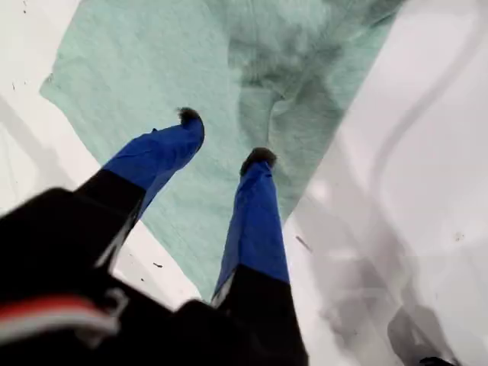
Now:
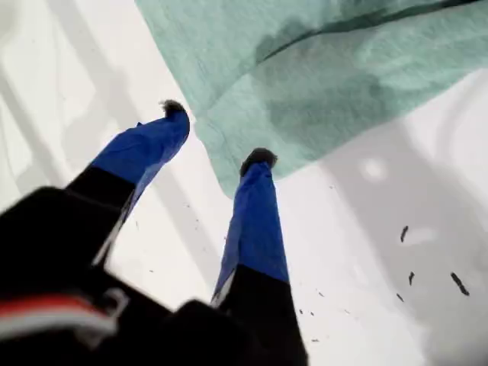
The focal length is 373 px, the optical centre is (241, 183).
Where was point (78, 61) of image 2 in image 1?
[23, 147]
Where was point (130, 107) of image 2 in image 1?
[63, 173]
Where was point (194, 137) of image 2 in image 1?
hidden
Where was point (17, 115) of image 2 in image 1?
out of view
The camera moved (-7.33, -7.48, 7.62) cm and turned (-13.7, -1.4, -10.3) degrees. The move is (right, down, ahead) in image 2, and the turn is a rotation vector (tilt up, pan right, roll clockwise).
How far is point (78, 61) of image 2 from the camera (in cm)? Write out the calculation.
Same point in image 1: (23, 147)
Lens distortion: small
Corrected for the turn = (23, 147) rotated by (13.7, 1.4, 10.3) degrees = (40, 14)
Shift in y = 14 − 61 = -47 px
Pixels from centre = 14 − 183 = -169 px
Depth = (focal length × move down − pixels from centre × move ahead) ÷ shift = (373 × (-7.48) − (-169) × 7.62) ÷ (-47) = (-2790.04 − (-1287.78)) ÷ (-47) = -1502.26 ÷ (-47) = 32.0 cm
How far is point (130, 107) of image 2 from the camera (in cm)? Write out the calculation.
Same point in image 1: (63, 173)
Lens distortion: small
Corrected for the turn = (63, 173) rotated by (13.7, 1.4, 10.3) degrees = (79, 50)
Shift in y = 50 − 107 = -57 px
Pixels from centre = 50 − 183 = -133 px
Depth = (focal length × move down − pixels from centre × move ahead) ÷ shift = (373 × (-7.48) − (-133) × 7.62) ÷ (-57) = (-2790.04 − (-1013.46)) ÷ (-57) = -1776.58 ÷ (-57) = 31.2 cm
